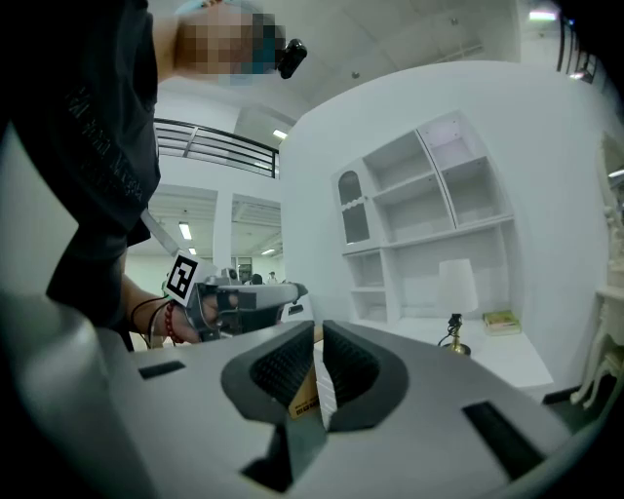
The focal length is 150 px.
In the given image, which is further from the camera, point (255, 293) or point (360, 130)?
point (360, 130)

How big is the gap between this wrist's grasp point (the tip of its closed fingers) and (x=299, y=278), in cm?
182.0

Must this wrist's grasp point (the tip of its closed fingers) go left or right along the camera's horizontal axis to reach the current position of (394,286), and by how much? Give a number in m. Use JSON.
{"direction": "right", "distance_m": 0.510}

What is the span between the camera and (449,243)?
2.283 ft

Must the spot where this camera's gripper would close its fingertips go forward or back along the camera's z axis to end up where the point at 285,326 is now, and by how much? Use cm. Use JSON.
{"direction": "back", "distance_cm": 1.9}

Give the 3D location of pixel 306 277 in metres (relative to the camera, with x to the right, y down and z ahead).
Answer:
(-0.088, 0.378, 1.770)

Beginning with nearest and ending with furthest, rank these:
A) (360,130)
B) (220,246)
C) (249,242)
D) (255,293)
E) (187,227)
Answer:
(255,293)
(360,130)
(220,246)
(187,227)
(249,242)

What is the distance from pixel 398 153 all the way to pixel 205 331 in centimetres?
126.1

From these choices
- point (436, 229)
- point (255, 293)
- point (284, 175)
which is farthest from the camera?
point (284, 175)

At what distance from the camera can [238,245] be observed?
486.4 cm

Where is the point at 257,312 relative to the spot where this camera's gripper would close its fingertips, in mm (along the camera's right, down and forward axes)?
(-69, 37, 77)

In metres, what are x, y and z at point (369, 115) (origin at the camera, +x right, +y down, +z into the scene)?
(0.543, -1.291, 1.109)

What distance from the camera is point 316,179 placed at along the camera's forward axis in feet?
5.604

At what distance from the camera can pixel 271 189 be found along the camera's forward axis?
2426 mm

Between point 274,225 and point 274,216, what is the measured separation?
19.91 inches

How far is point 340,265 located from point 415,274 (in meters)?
0.671

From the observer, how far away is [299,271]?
189.0 centimetres

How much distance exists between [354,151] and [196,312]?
160.1cm

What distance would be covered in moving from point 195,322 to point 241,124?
4507 mm

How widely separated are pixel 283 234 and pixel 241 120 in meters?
3.370

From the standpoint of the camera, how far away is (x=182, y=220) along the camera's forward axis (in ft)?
9.417

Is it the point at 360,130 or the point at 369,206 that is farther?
the point at 360,130

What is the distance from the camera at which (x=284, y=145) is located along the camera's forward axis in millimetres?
2575

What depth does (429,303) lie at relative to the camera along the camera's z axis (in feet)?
2.487

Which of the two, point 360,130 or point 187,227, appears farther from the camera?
point 187,227

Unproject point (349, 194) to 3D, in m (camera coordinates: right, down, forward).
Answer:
(0.252, -0.369, 0.991)

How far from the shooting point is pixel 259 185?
2.298 meters
